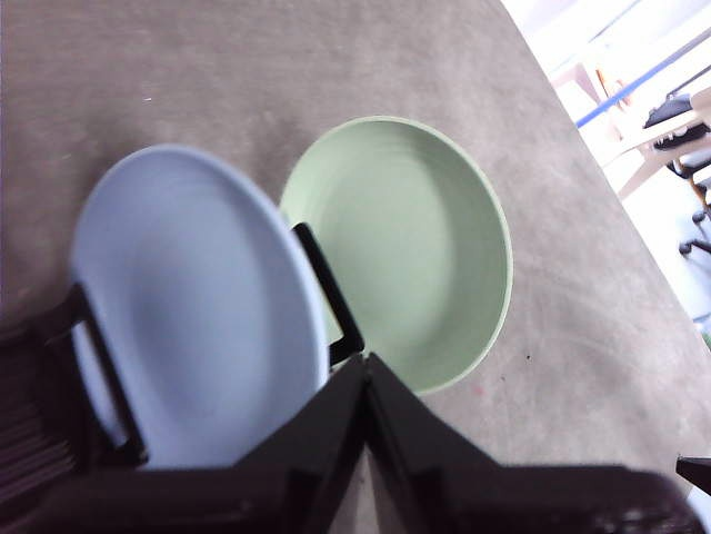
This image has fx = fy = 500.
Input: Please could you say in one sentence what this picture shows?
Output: It shows a robot gripper's view of a blue plate and a pale green plate near a black rack-like object on a greyish tabletop.
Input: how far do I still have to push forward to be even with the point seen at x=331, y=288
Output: 246 millimetres
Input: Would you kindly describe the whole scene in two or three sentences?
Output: A blue plate and a pale green plate are on or above a grey-brown surface, with the blue one standing at a tilt among black bars. Dark gripper parts reach in from the bottom of the view. A light-coloured plastic chair and part of a wheeled chair base can be seen in the background at the upper right.
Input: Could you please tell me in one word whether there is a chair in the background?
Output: Yes
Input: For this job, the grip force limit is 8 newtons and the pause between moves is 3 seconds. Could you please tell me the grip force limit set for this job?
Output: 8 newtons
